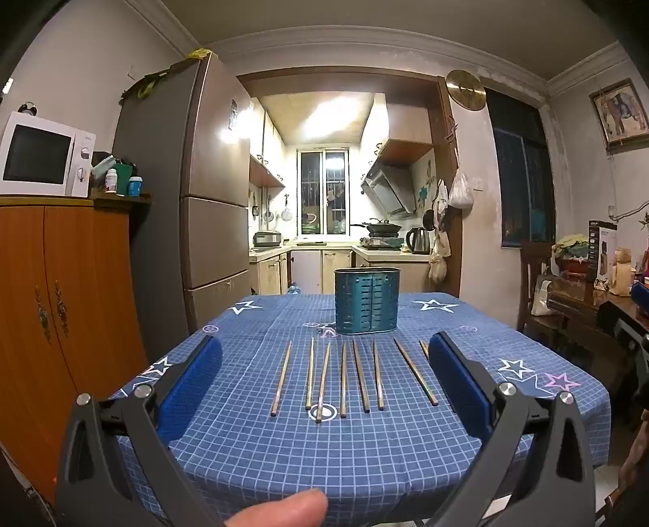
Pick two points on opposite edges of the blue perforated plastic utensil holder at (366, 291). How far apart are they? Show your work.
Physical size ≈ 14.1 cm
Edges: (335, 301), (397, 299)
Size in pixels = √((397 − 335)² + (301 − 299)²) = 62 px
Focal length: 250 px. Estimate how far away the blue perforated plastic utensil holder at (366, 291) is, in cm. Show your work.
Depth = focal length × physical size / size in pixels = 250 × 14.1 / 62 = 56.9 cm
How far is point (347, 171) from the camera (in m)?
3.626
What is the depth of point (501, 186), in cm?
143.7
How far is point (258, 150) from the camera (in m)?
2.129
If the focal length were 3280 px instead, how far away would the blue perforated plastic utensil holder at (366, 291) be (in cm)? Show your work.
Depth = focal length × physical size / size in pixels = 3280 × 14.1 / 62 = 745.9 cm
